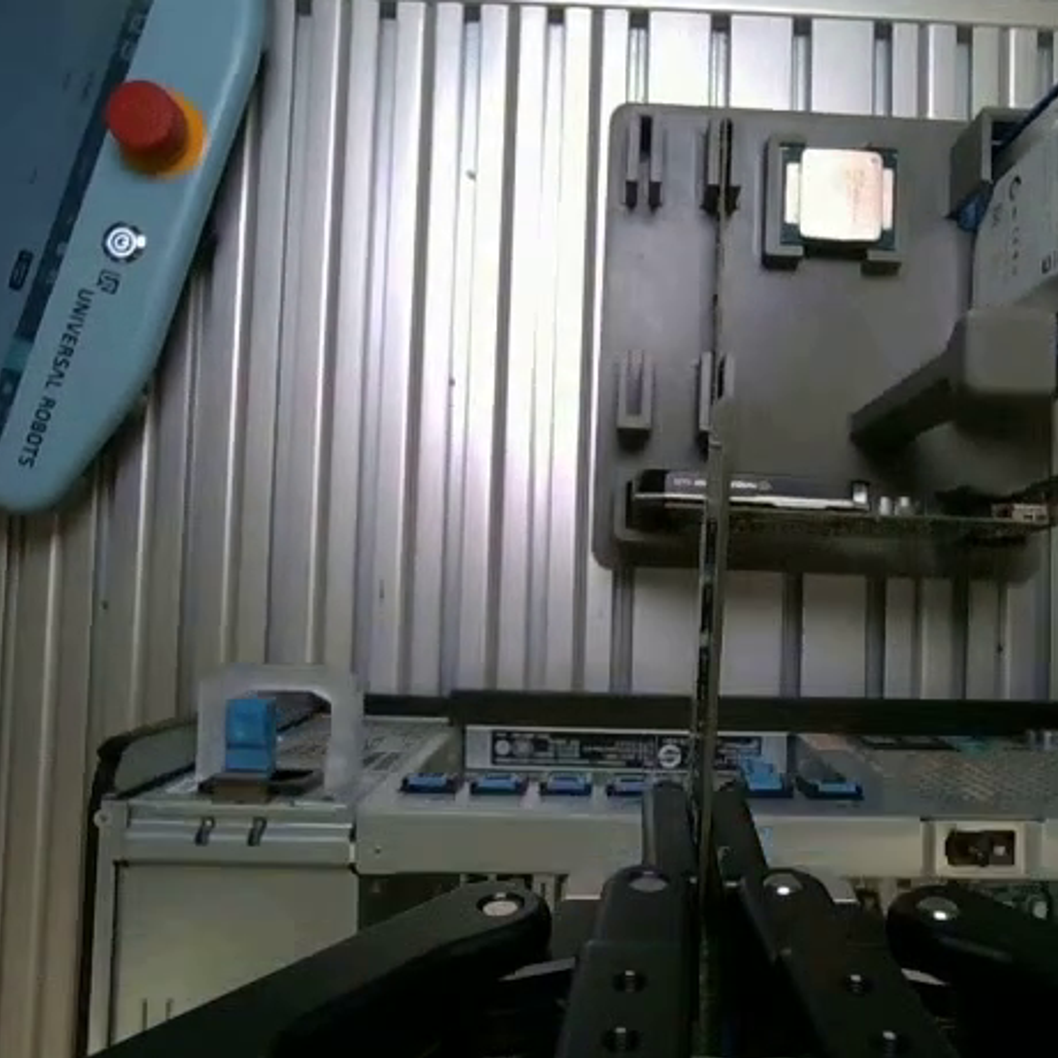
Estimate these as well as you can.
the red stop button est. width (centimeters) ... 2.9
